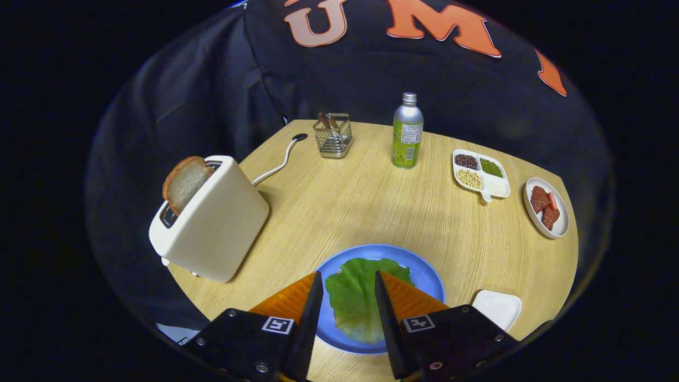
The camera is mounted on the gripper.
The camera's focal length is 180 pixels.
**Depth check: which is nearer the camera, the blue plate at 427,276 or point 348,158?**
The blue plate at 427,276, by the look of it.

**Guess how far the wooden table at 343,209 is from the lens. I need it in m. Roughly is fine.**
It's roughly 0.36 m from the lens.

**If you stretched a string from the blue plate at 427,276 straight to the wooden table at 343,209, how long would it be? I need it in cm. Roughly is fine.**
Around 21 cm, point to point.

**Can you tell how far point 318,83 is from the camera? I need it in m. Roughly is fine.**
Its depth is about 0.68 m.

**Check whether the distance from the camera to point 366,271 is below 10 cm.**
No

